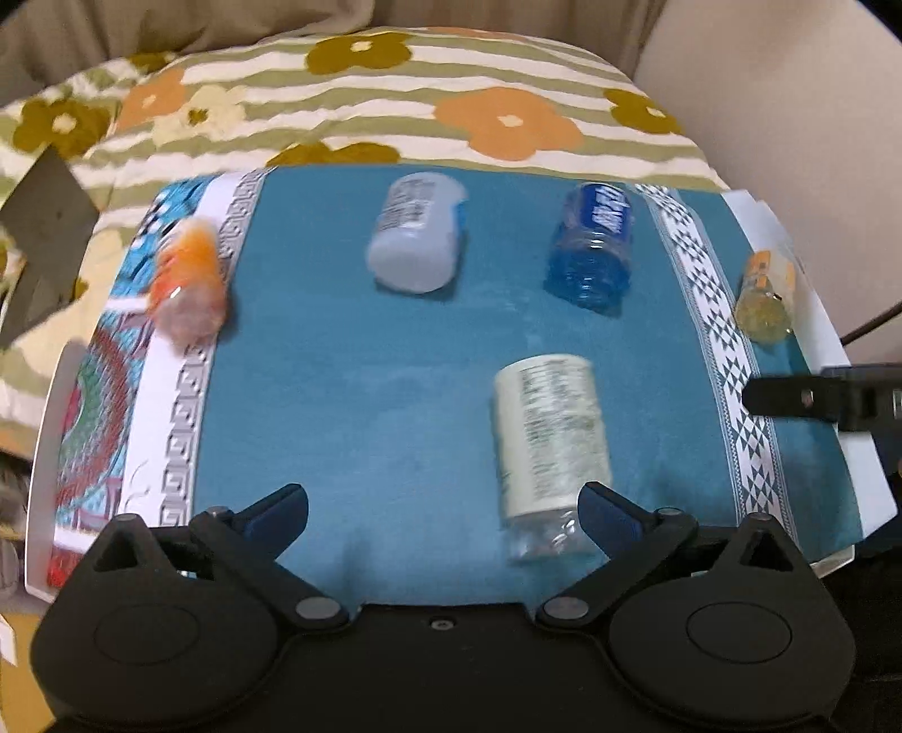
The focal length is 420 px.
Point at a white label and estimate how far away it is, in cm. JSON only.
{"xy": [549, 426], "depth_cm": 20.6}
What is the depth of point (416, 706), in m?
0.042
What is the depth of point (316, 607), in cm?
6.1
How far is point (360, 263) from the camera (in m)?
0.308
